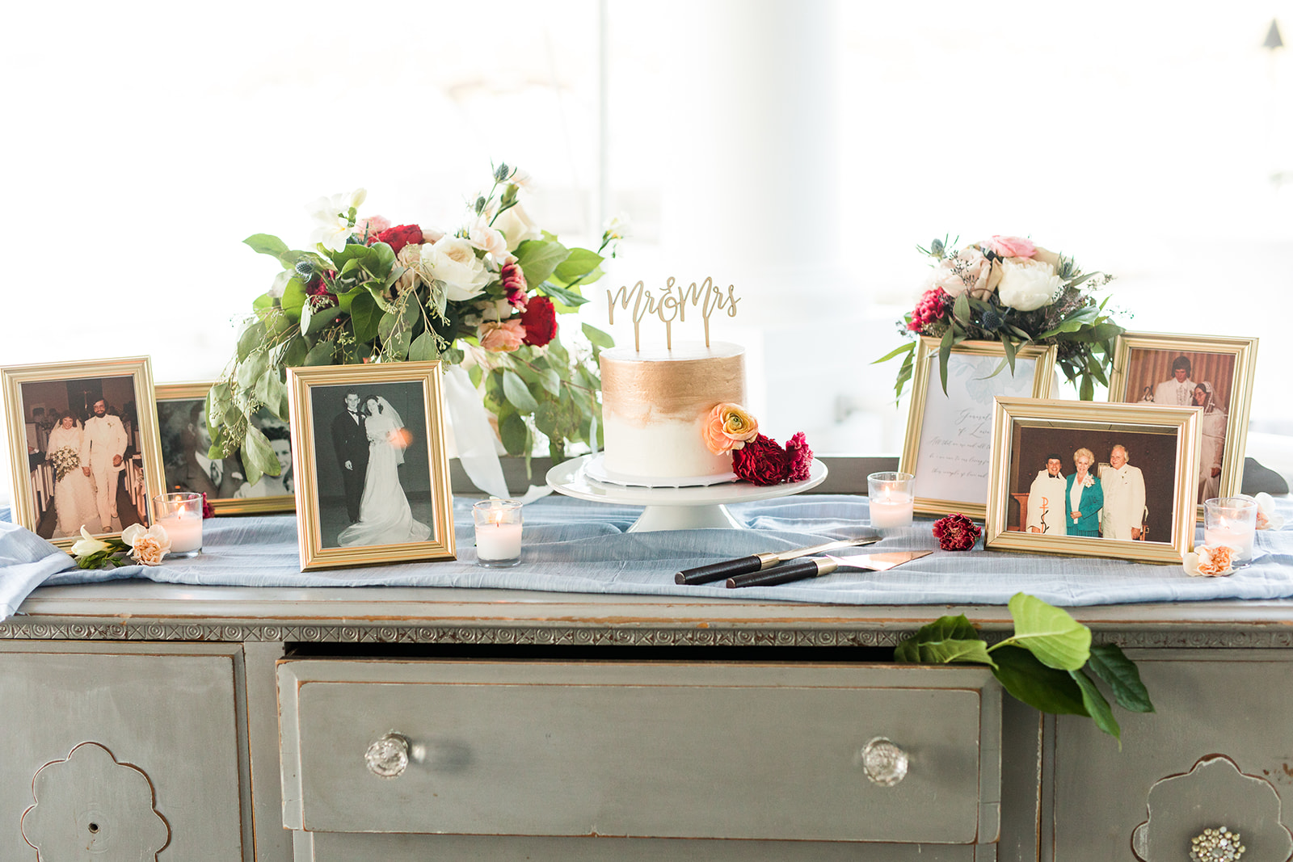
* **viewer distance to the point at (398, 549):** 1.48 meters
* **distance between the cake knife with black handle @ (762, 562) and the vintage wedding photograph @ (1092, 478):** 0.36 meters
* **point-to-point distance the floral arrangement @ (424, 316)–the cake server with black handle @ (827, 566):** 0.52 meters
* **the white cake stand @ (674, 499) observed depth:** 1.48 meters
* **the cake knife with black handle @ (762, 562) z-depth:** 1.44 meters
* **the floral arrangement @ (424, 316) depth (from camera):** 1.55 meters
